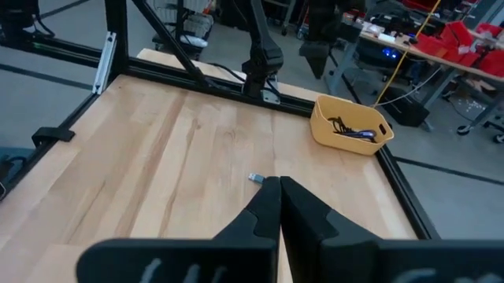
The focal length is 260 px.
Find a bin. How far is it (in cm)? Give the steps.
Pixel: (339, 136)
Endpoints: (311, 116), (392, 138)
Span in pixels = √((392 - 311)² + (138 - 116)²) = 84 px
Physical span ≈ 21.2 cm
Depth = focal length · physical span / span in pixels = 260 · 21.2 / 84 = 65.6 cm
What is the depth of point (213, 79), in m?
0.73
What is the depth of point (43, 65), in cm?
197.8
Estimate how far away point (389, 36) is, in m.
2.38
